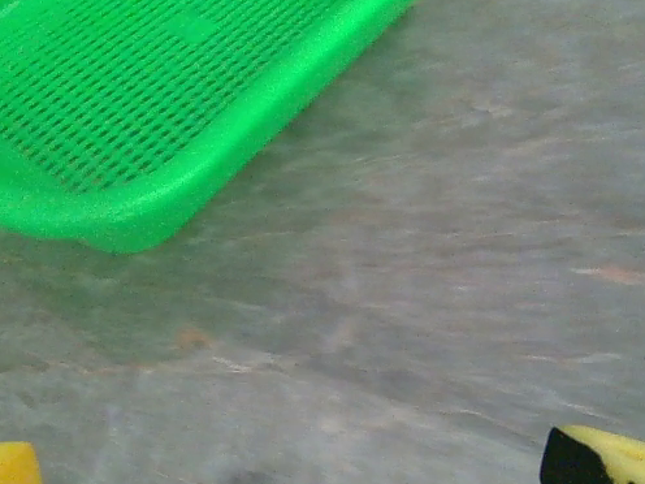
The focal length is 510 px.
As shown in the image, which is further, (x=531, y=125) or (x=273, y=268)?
(x=531, y=125)

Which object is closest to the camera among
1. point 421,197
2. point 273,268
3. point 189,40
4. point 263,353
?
point 263,353

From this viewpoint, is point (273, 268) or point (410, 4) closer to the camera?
point (273, 268)

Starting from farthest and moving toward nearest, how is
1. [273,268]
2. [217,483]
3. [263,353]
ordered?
[273,268] > [263,353] > [217,483]

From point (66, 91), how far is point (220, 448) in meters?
0.226

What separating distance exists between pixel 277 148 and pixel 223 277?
0.090 metres

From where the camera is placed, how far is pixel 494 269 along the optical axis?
0.294 meters

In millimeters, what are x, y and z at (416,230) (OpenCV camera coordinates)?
(53, -6, 298)

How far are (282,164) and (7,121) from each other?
0.162 m

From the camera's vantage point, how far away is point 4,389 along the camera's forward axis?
22.4cm

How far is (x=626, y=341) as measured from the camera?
0.286m

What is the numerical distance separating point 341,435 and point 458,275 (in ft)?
0.361

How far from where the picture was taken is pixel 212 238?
27.6cm

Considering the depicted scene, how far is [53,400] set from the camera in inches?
8.89

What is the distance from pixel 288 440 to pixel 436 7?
32.4cm

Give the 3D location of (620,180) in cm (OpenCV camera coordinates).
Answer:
(18.8, -3.9, 33.9)

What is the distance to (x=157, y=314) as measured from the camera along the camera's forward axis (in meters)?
0.252

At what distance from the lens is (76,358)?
236 mm

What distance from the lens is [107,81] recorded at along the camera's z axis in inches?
12.10

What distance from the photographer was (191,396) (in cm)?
23.7

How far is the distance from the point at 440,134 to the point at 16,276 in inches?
10.27

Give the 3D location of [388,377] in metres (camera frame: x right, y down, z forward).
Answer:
(0.033, 0.068, 0.256)
